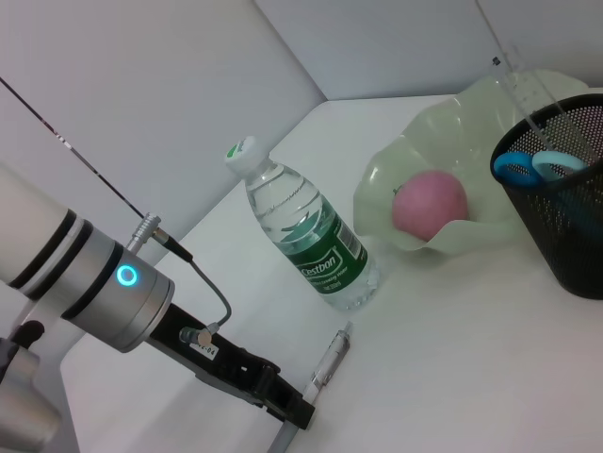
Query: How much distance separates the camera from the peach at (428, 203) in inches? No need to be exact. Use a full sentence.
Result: The distance between the lens and the peach at (428, 203) is 19 inches.
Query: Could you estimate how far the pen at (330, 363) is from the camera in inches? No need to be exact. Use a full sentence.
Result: The camera's distance to the pen at (330, 363) comes out to 19 inches.
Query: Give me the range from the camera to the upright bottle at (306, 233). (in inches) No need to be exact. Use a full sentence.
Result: From the viewpoint of this photo, the upright bottle at (306, 233) is 19 inches away.
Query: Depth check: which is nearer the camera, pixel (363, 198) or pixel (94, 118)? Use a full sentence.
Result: Of the two, pixel (363, 198) and pixel (94, 118), the one nearest the camera is pixel (363, 198).
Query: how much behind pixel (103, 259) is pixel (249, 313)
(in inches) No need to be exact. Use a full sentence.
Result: The additional distance from the camera to pixel (249, 313), beyond pixel (103, 259), is 10 inches.
